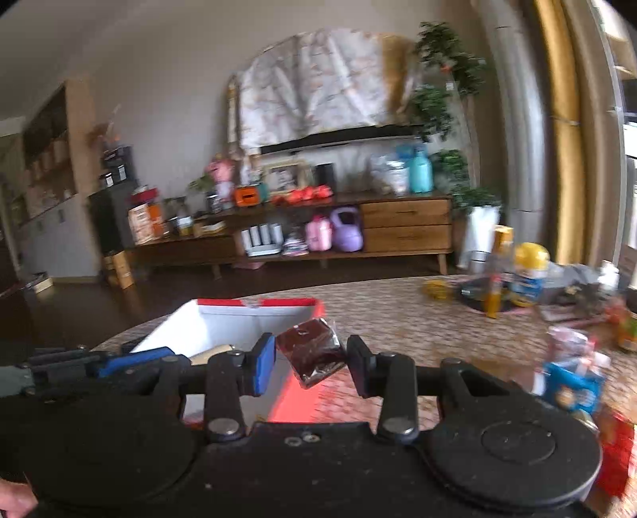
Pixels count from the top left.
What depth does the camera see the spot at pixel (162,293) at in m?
2.00 metres
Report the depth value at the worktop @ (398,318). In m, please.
0.49 metres
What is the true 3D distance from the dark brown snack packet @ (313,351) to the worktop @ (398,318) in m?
0.39 metres
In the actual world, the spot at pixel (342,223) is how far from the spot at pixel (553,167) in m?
1.26 metres
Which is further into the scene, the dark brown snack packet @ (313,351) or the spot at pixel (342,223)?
the spot at pixel (342,223)
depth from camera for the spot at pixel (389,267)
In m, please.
1.77 metres
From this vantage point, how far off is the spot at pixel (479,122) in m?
1.34 metres
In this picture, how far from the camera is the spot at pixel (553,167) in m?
1.09 metres
